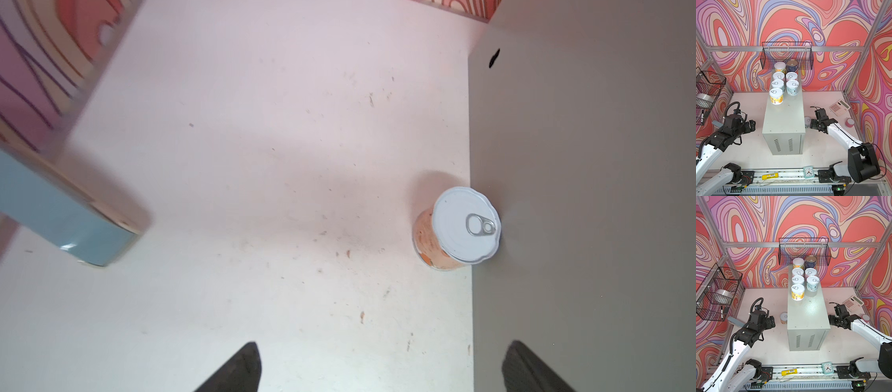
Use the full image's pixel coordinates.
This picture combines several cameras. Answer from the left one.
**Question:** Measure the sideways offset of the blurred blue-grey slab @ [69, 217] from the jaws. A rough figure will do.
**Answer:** Left by 25 centimeters.

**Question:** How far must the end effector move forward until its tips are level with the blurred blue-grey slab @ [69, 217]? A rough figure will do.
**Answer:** 13 centimeters.

